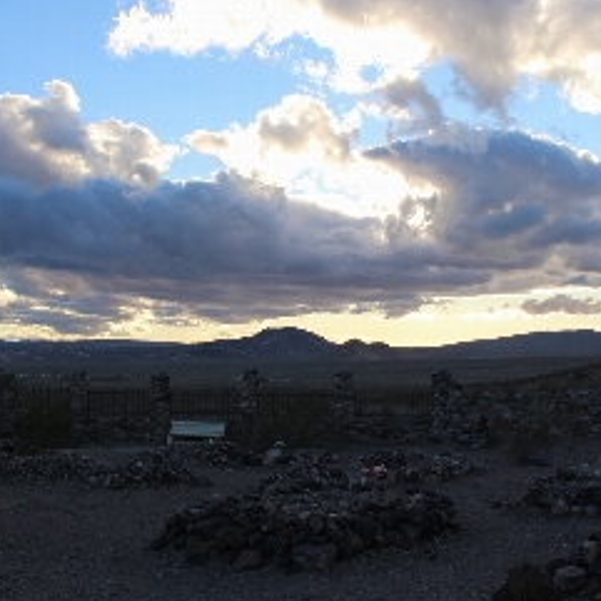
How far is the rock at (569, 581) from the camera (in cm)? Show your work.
Endpoints: (552, 579), (586, 579)
Actual size ≈ 35.1 cm
Size in pixels = 586 - 552 = 34 px
Focal length ≈ 980 px
Depth = focal length · actual size / size in pixels = 980 · 35.1 / 34 = 1011.7 cm
